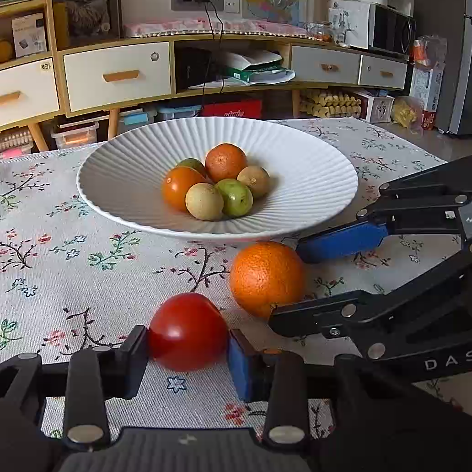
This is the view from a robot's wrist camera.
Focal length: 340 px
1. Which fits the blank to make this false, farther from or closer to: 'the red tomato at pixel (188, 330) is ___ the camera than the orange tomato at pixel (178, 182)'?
Farther from.
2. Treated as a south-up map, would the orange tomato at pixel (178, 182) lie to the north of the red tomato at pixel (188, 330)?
No.
